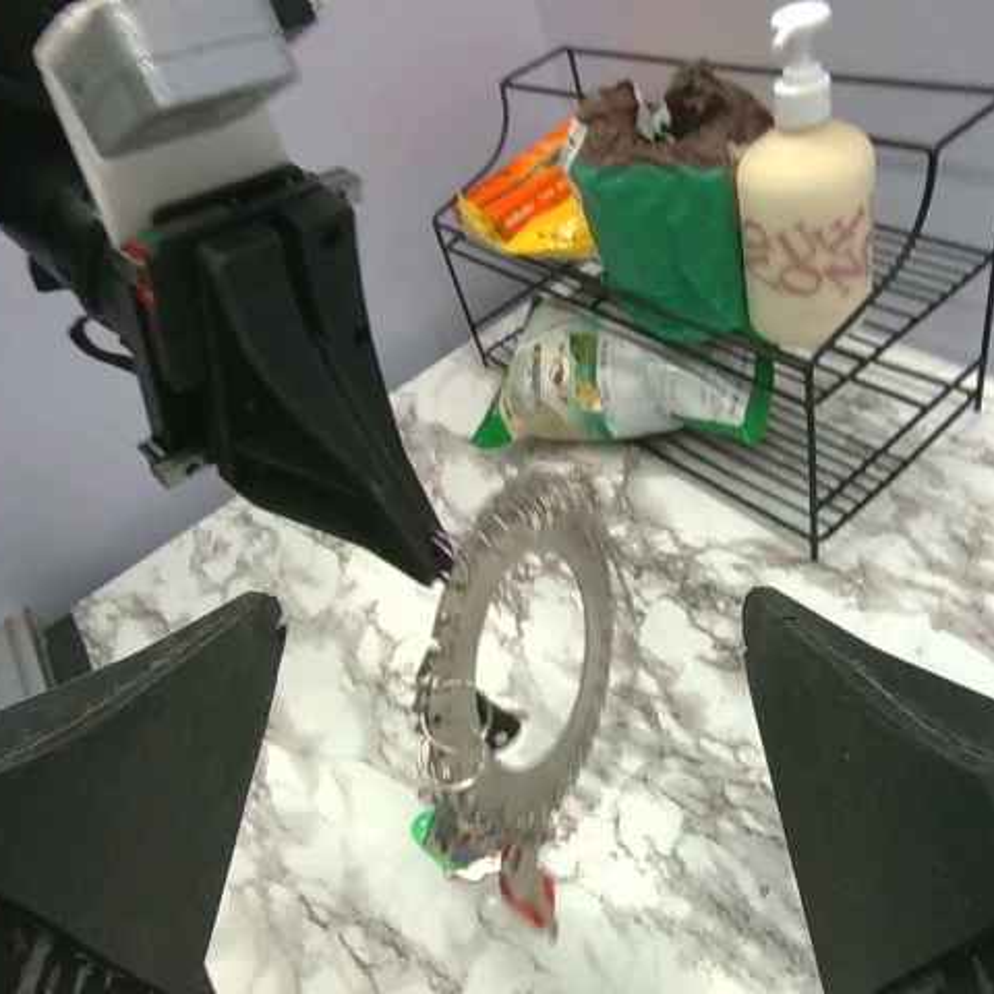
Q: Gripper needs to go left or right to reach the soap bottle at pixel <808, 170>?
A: Right.
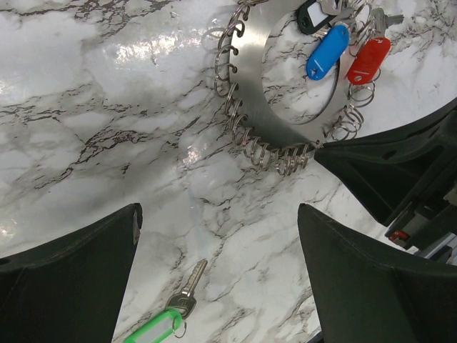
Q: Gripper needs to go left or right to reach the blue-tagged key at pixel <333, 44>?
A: Right.
